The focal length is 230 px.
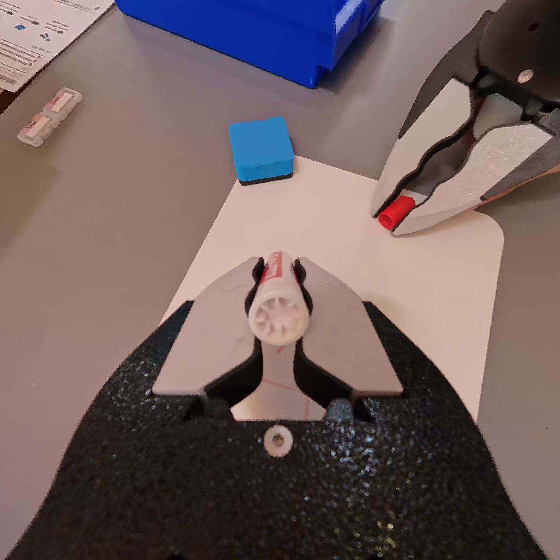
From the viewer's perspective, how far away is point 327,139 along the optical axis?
22.8 cm

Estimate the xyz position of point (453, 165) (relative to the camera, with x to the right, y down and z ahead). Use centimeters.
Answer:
(15.9, -10.6, 21.6)

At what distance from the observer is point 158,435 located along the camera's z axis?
53 millimetres

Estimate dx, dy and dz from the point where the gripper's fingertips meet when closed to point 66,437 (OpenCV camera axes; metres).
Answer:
(-0.143, 0.117, 0.015)

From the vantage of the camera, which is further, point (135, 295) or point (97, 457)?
point (135, 295)

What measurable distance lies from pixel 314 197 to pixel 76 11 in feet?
1.264

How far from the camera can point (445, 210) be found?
16.1cm

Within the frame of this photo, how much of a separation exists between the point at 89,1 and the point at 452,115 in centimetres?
44.3

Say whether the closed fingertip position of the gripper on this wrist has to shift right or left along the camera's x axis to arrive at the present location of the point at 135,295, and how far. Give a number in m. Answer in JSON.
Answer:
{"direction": "left", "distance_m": 0.114}

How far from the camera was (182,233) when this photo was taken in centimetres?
20.1

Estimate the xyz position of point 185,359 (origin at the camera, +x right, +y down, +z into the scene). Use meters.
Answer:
(-0.028, 0.024, 0.071)

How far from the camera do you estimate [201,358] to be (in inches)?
2.79

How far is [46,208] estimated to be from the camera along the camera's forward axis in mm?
210

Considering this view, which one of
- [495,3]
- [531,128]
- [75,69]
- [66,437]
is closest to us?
[531,128]

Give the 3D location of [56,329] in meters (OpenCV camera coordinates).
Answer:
(-0.170, 0.038, 0.179)

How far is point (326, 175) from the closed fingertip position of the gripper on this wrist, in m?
0.119

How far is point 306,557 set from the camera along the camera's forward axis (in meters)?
0.036

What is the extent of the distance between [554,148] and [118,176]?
315mm

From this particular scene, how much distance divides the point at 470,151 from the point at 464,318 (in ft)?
0.379

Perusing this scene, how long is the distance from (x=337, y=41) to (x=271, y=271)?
235 millimetres

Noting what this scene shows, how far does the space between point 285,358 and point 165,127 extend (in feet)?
0.816

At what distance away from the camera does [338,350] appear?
0.073m

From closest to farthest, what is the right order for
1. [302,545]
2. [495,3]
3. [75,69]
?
[302,545]
[75,69]
[495,3]

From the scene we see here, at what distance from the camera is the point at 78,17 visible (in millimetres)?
283

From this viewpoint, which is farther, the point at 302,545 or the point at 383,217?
the point at 383,217

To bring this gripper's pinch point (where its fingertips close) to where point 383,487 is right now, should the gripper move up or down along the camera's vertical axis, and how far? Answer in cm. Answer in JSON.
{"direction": "down", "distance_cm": 4.8}

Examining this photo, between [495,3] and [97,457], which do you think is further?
[495,3]
